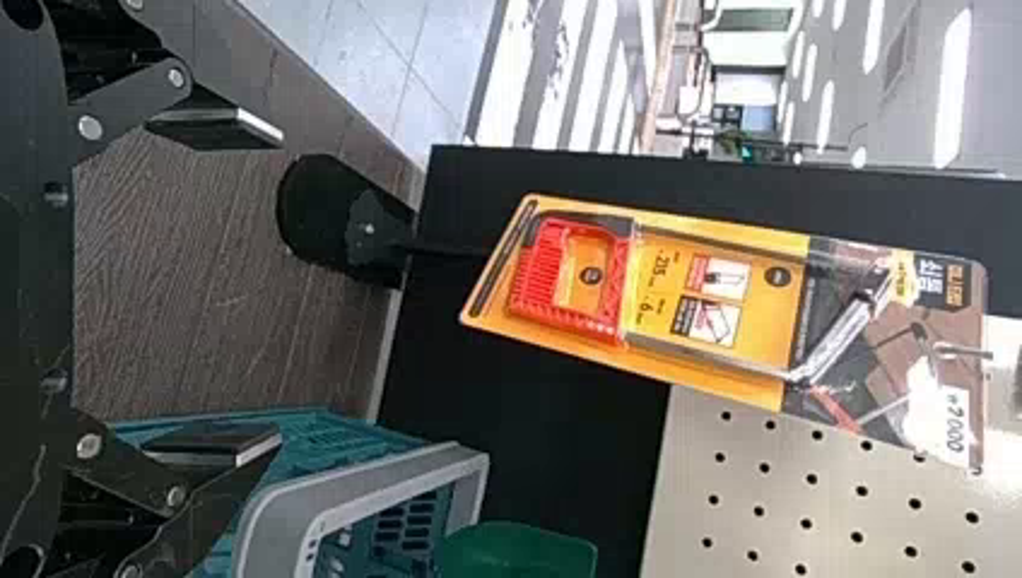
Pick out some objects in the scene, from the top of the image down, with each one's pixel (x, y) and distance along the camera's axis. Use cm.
1. orange packaged hacksaw: [762, 316]; 29.6 cm
2. white pegboard: [741, 490]; 36.0 cm
3. teal plastic basket: [396, 543]; 36.8 cm

